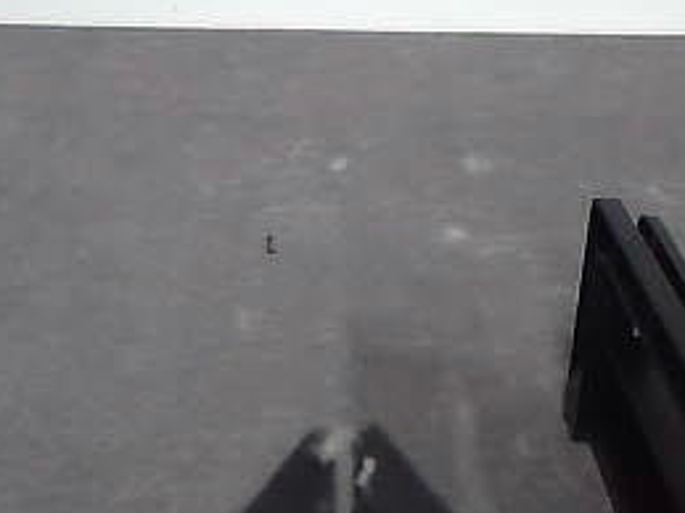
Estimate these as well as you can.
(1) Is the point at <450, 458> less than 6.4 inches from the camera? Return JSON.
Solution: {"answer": false}
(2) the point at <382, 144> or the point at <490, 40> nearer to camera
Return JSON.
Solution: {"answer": "point at <382, 144>"}
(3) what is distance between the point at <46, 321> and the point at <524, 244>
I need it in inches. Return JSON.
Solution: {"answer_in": 7.5}
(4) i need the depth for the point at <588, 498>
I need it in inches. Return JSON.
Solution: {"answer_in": 14.0}
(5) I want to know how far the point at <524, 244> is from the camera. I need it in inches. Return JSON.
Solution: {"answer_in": 19.3}
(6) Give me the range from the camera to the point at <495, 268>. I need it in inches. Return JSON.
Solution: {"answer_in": 18.6}
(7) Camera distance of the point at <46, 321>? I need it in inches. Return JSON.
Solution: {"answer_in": 16.9}
